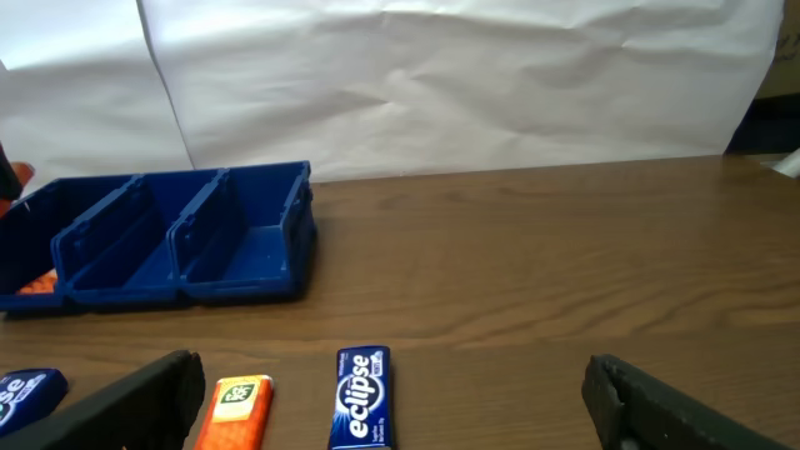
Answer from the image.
robot gripper, reach the blue packet at x=34, y=386: which vertical image direction?
Down
Which of these two is closer to the gripper's fingertips: the orange box at x=234, y=423 or the blue pack at x=363, y=413?
The blue pack
Which side should the gripper move toward to increase its distance from the blue packet at x=34, y=386?
Right
Does pushing the gripper 0.07 m ahead make its fingertips undershoot the blue packet at x=34, y=386? Write 1 for yes and 0 for no.
1
